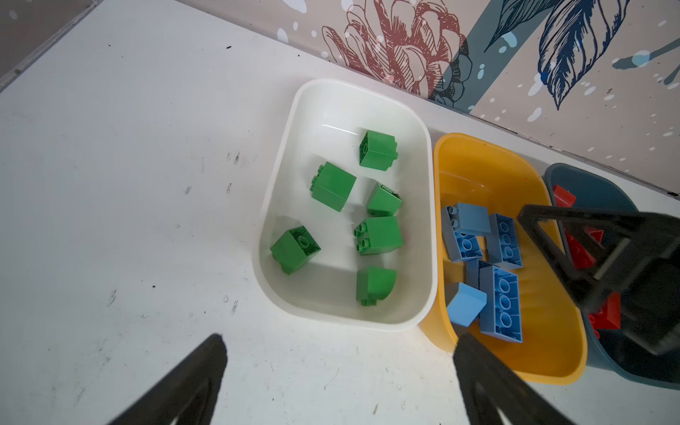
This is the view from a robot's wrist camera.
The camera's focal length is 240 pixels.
Input: If the blue brick at (501, 241) stays put and the green lego at (331, 182) is nudged sideways toward it, is the green lego at (331, 182) nudged left or right?
A. right
B. left
Output: A. right
Input: If you covered the half of the photo that doesn't show the blue brick at (501, 241), which half would stay visible, left or right?
A. left
B. right
Output: B. right
